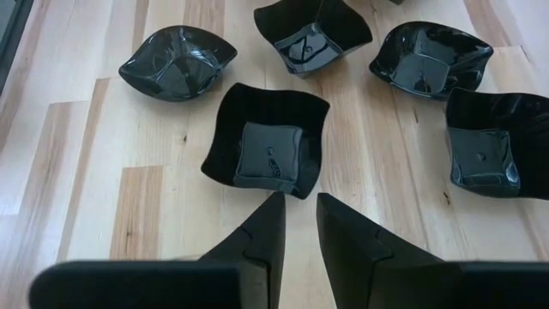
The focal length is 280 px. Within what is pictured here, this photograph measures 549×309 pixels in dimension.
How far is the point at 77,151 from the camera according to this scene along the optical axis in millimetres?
257

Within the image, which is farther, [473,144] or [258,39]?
[258,39]

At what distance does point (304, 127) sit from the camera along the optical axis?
0.243m

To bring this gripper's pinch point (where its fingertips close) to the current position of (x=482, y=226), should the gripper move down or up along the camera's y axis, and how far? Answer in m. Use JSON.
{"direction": "down", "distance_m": 0.037}

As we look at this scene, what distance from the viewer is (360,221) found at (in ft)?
0.259

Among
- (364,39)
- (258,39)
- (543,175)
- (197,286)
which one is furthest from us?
(258,39)

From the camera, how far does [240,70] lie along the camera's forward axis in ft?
0.919

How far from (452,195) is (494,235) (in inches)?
1.63

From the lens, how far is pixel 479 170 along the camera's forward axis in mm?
220

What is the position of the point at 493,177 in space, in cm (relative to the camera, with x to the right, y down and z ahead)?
(17.3, 1.7, 21.7)

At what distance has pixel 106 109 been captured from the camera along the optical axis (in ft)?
0.890

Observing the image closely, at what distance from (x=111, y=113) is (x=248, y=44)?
15.3cm

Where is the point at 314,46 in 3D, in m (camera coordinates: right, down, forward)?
(0.038, -0.101, 0.257)

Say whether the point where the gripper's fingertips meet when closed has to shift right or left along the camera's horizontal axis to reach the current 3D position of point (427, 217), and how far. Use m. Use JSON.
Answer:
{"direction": "right", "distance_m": 0.114}

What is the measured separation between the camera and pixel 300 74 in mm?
252

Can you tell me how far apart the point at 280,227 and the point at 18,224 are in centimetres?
27.2

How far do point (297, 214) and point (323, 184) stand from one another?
0.112 ft

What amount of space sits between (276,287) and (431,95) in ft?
0.796

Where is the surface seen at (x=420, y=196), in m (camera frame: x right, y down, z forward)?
(0.122, 0.034, 0.229)

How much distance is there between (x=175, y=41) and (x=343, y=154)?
18.9 cm

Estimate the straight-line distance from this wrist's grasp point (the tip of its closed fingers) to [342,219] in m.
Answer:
0.030

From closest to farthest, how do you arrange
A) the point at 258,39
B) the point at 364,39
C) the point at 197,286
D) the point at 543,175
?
the point at 197,286, the point at 543,175, the point at 364,39, the point at 258,39

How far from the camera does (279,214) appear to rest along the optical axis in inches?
3.35

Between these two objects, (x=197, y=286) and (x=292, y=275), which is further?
(x=292, y=275)

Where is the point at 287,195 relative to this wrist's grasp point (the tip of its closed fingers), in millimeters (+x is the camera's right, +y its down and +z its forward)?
(2, 14, 124)

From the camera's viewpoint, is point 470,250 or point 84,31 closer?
point 470,250

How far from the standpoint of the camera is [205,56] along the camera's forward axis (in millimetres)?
264
